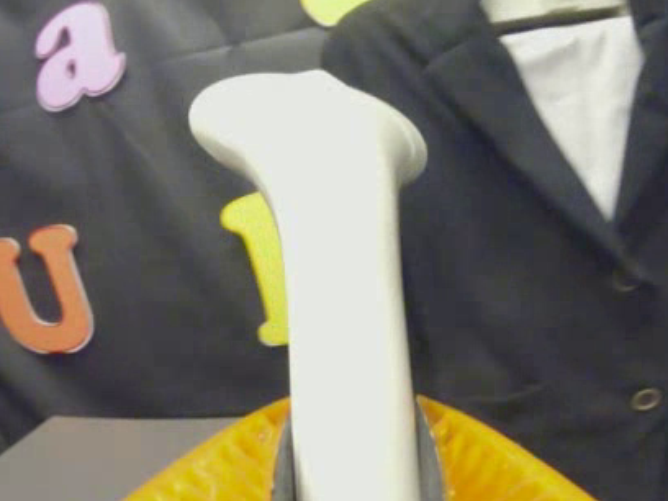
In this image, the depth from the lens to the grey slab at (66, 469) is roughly 0.57 metres.
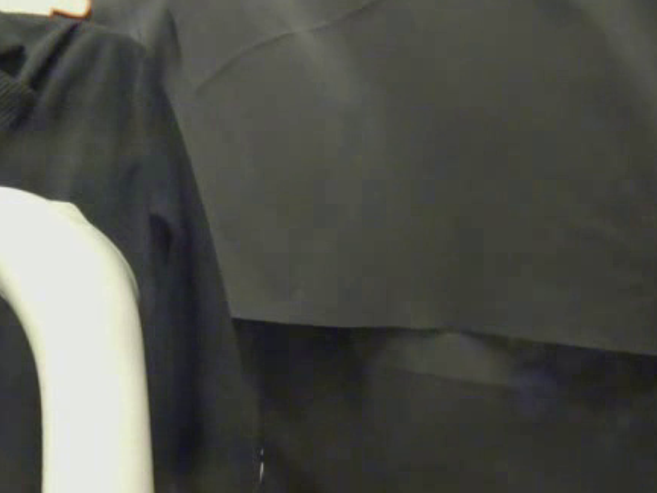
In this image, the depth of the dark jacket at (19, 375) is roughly 0.21 metres.
